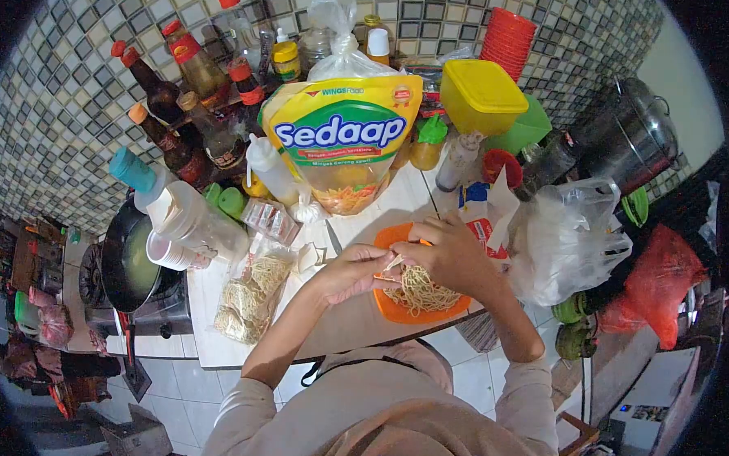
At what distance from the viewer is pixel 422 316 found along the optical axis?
402 millimetres

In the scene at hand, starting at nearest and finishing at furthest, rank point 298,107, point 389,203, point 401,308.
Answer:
point 298,107, point 401,308, point 389,203

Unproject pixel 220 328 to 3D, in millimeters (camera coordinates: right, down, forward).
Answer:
(-259, 183, 374)

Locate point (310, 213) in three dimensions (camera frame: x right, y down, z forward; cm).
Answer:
(-10.3, -2.8, 47.3)

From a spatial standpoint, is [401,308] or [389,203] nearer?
[401,308]

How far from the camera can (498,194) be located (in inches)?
15.61

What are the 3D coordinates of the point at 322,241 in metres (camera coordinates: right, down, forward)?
(-0.082, 0.026, 0.488)

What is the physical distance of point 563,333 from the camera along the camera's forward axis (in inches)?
45.24

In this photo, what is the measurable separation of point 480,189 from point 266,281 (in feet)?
1.433

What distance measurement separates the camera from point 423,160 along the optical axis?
51.4 cm

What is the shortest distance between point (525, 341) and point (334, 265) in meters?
0.289

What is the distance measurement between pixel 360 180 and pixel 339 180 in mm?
54

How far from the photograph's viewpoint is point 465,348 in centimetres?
118.1

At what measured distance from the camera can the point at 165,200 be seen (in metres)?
0.272

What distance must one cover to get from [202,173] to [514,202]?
57.7 cm

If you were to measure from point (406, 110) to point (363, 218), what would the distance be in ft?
0.830

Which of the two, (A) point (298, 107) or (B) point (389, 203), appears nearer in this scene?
(A) point (298, 107)

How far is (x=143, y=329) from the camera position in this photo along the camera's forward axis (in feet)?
1.611

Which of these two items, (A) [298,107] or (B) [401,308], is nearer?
(A) [298,107]

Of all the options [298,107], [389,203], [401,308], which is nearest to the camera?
[298,107]

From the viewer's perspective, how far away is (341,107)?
0.915ft

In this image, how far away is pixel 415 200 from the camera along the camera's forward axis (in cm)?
51.3

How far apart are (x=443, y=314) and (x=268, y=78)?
502 millimetres
